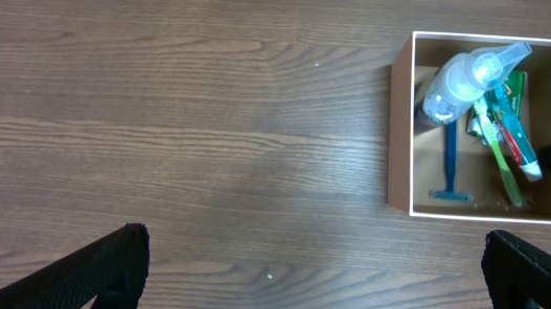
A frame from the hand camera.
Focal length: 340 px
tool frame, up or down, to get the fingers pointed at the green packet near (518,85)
You'd move down.
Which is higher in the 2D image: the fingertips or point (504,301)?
The fingertips are higher in the 2D image.
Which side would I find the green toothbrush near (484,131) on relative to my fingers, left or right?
Should be right.
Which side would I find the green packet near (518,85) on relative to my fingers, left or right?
Should be right.
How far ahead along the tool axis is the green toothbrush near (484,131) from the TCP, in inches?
The green toothbrush near (484,131): 11.4 inches.
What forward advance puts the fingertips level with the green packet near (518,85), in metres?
The green packet near (518,85): 0.326 metres.
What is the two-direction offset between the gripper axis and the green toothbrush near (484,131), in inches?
You'd move 7.7 inches right and 4.6 inches down.
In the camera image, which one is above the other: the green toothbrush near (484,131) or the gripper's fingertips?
In the camera image, the green toothbrush near (484,131) is above the gripper's fingertips.
